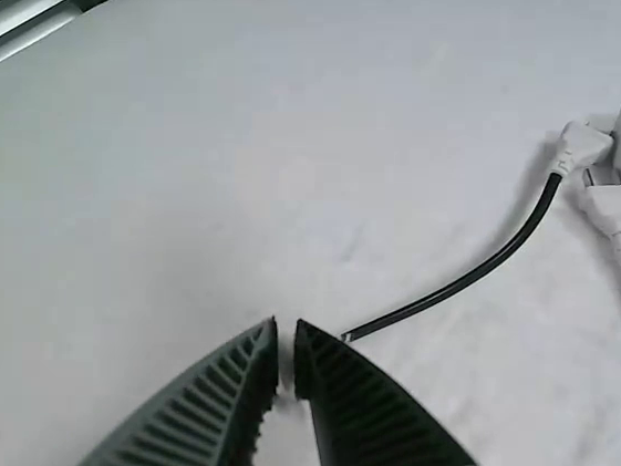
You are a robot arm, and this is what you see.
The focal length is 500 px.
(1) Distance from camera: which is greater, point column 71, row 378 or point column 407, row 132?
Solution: point column 407, row 132
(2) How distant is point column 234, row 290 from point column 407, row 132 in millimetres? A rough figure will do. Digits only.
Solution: 121
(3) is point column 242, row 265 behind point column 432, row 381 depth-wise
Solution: yep
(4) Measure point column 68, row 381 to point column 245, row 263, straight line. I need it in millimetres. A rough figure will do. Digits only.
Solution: 80
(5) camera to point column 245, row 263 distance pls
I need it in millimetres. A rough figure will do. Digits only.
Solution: 210
